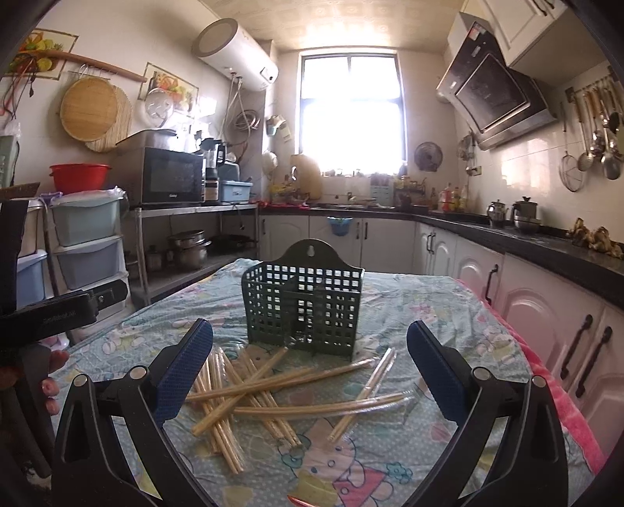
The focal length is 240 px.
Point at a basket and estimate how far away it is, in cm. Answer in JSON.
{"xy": [302, 298], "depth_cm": 32.9}
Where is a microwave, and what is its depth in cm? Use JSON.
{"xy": [152, 175], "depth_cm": 84.7}
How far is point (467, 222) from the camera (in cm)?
100.5
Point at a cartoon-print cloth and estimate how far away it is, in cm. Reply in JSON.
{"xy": [389, 453], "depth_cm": 16.1}
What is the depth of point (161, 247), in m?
1.263
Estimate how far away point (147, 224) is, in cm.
120.3
